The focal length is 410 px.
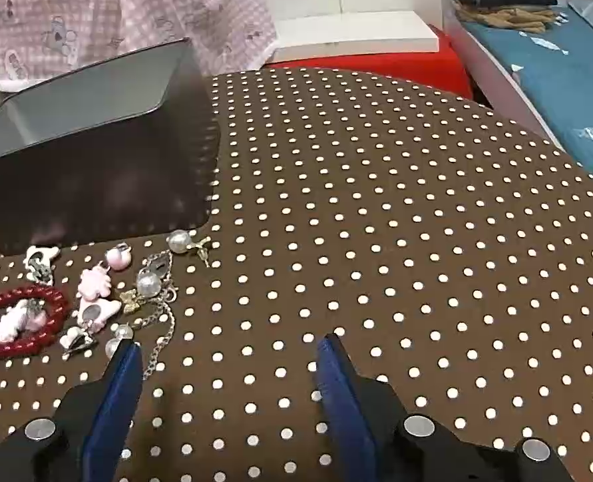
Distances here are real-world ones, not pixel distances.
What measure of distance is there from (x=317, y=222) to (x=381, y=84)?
0.471ft

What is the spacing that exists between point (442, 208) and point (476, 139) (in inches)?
2.67

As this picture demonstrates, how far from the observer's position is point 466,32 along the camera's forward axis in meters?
1.122

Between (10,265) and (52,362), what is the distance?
0.090m

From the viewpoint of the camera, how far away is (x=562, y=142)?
69.4 cm

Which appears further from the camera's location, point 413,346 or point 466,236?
point 466,236

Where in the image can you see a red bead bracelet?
[20, 344]

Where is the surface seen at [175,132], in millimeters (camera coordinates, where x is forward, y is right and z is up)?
(170, -52, 48)

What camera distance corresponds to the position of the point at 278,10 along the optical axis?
1.343 m

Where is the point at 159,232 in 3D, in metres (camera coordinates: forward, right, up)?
(0.204, -0.070, 0.004)

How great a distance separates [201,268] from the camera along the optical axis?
185 millimetres

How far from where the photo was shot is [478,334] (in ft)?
0.479

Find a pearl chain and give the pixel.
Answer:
(148, 283)

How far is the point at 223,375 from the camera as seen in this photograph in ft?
0.484

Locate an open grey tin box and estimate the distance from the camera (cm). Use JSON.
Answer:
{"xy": [100, 180], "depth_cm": 17.7}

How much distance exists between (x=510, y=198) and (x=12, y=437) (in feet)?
0.721

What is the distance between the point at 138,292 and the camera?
0.175m

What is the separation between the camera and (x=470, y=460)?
6.9 cm

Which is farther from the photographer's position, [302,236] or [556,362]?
[302,236]

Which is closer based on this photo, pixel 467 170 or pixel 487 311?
pixel 487 311
